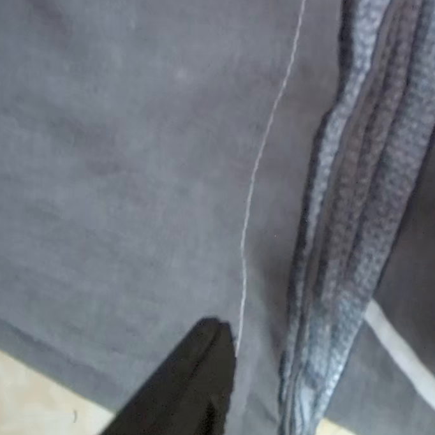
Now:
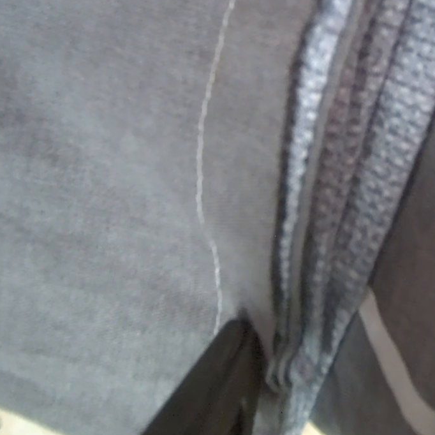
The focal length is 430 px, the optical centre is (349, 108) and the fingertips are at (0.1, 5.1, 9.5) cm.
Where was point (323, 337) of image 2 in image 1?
[332, 349]
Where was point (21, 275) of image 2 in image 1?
[108, 287]
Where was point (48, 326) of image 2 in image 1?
[122, 328]
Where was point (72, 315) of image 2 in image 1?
[142, 320]
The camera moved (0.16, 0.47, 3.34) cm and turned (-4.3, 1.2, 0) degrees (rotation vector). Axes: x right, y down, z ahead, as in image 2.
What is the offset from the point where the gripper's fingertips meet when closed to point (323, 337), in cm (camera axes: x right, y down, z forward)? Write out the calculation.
Same point in image 1: (332, 349)
Lens distortion: small, but non-square pixels can throw off triangulation
Depth by eye ≈ 8.6 cm
Right of the camera ≈ -0.5 cm
Down from the camera ≈ 4.3 cm
Offset = (right, down, depth) − fingertips = (-0.5, 4.3, 8.6) − (0.1, 5.1, 9.5) = (-0.6, -0.8, -0.9) cm
If I closed now, would that point be between the fingertips? maybe
